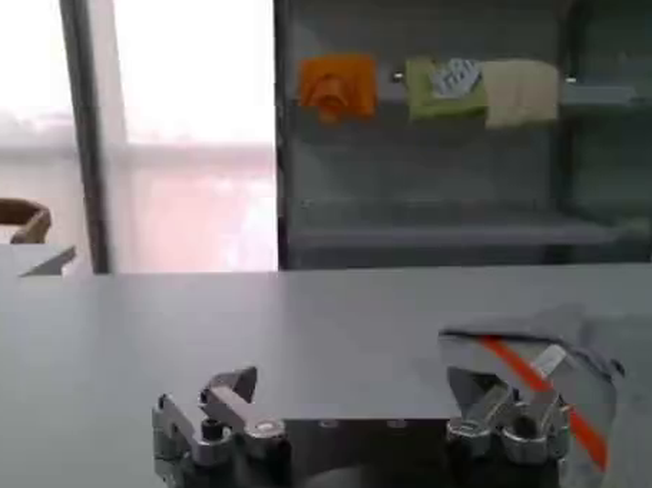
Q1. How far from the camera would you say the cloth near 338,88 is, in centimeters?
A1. 110.4

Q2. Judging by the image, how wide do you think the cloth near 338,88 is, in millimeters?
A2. 181

